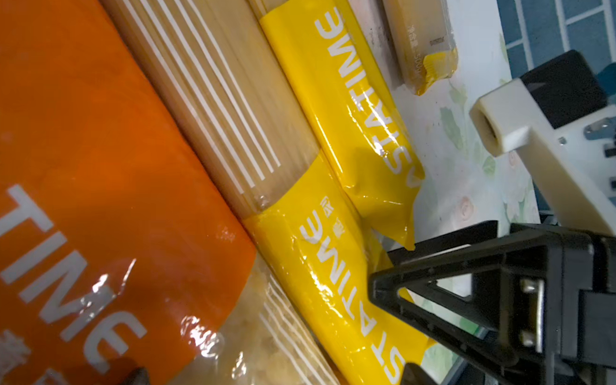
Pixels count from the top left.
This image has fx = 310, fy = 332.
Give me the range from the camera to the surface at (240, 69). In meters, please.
0.142 m
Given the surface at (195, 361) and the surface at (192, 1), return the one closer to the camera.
the surface at (195, 361)
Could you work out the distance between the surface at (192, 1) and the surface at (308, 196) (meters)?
0.095 m
